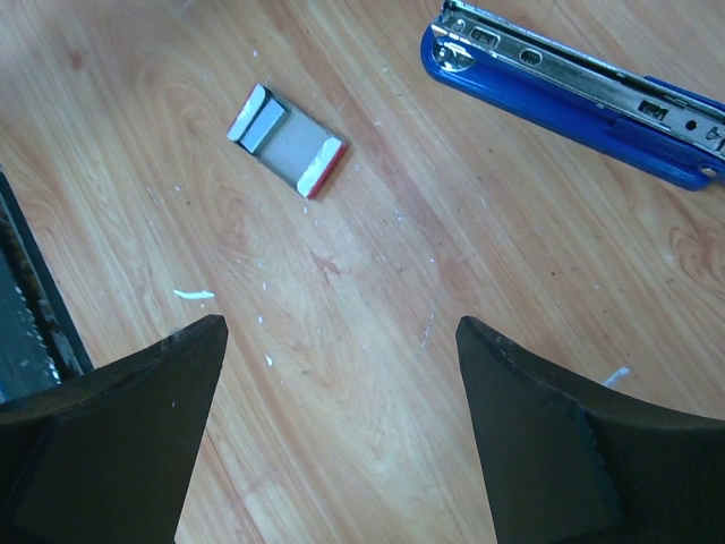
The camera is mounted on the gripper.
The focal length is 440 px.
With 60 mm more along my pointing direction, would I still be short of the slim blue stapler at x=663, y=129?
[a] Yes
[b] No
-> a
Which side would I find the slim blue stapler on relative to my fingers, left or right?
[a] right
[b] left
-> a
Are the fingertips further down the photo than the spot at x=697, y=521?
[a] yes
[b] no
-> b
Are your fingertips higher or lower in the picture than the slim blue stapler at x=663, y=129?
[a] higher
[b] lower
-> b
